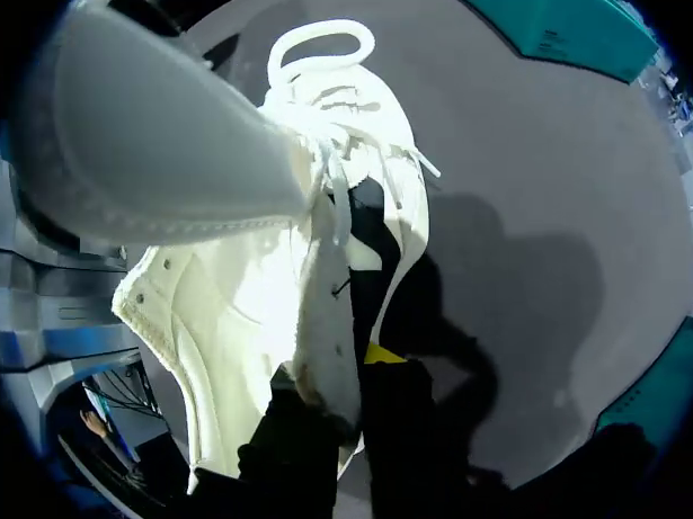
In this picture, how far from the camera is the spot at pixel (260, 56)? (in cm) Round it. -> 22 centimeters
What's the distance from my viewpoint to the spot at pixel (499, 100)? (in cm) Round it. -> 15 centimeters
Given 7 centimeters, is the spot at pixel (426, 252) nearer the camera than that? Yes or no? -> no
